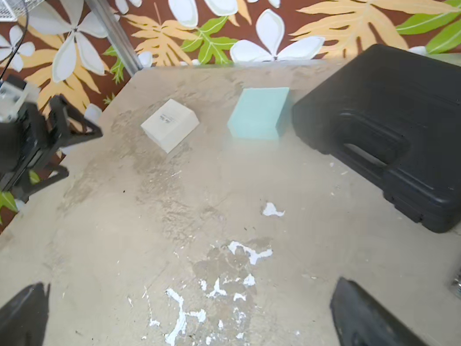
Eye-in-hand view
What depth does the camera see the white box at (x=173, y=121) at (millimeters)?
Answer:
About 618 millimeters from the camera.
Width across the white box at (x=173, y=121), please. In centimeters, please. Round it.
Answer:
10 centimeters wide.
